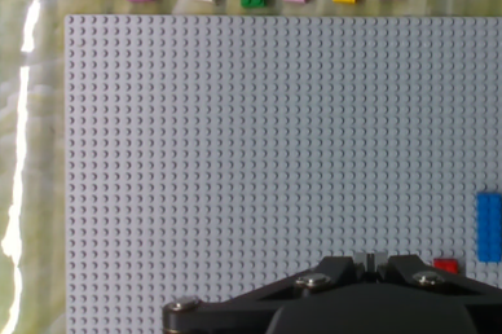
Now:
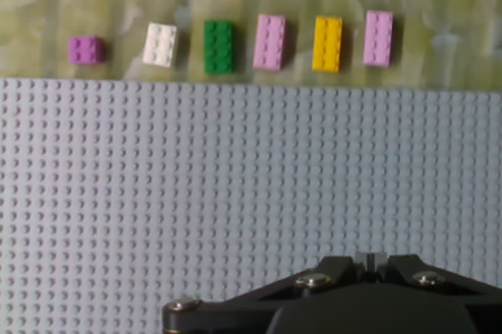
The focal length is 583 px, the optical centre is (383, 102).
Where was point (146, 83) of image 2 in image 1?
[192, 17]
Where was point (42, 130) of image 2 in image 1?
[104, 58]
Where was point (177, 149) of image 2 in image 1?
[220, 72]
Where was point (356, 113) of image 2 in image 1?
[371, 38]
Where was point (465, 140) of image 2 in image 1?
[466, 59]
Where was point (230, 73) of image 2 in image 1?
[263, 6]
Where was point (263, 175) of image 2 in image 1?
[293, 93]
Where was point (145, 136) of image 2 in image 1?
[192, 62]
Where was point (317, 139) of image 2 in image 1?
[338, 61]
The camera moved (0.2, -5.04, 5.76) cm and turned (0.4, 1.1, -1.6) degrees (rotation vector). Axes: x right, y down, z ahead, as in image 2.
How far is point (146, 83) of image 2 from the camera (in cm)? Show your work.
Same point in image 1: (192, 17)
Lens distortion: small
Without the rotation = (192, 17) rotated by (-0.4, -1.1, 1.6) degrees = (182, 15)
Shift in y = 15 - 83 = -68 px
Pixels from centre = 15 - 102 = -87 px
Depth = (focal length * move down - pixels from centre * move ahead) / shift = (583 * (-5.04) - (-87) * 5.76) / (-68) = (-2938.32 - (-501.12)) / (-68) = -2437.2 / (-68) = 35.8 cm
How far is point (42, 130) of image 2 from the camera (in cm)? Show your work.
Same point in image 1: (104, 58)
Lens distortion: small
Without the rotation = (104, 58) rotated by (-0.4, -1.1, 1.6) degrees = (92, 54)
Shift in y = 54 - 130 = -76 px
Pixels from centre = 54 - 102 = -48 px
Depth = (focal length * move down - pixels from centre * move ahead) / shift = (583 * (-5.04) - (-48) * 5.76) / (-76) = (-2938.32 - (-276.48)) / (-76) = -2661.84 / (-76) = 35.0 cm
